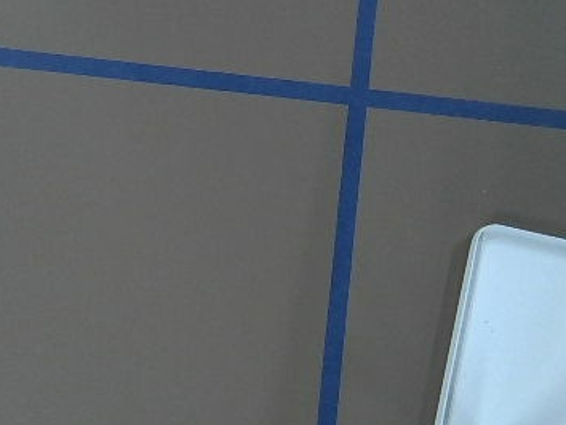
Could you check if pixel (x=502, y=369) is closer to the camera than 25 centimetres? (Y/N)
N
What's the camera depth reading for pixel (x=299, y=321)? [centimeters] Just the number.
39.2
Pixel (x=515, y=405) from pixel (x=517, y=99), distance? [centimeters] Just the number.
16.1
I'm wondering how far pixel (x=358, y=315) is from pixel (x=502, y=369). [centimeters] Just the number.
7.9
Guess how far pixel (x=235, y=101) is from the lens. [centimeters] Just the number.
39.9
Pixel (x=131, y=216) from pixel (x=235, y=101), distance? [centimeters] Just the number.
8.3
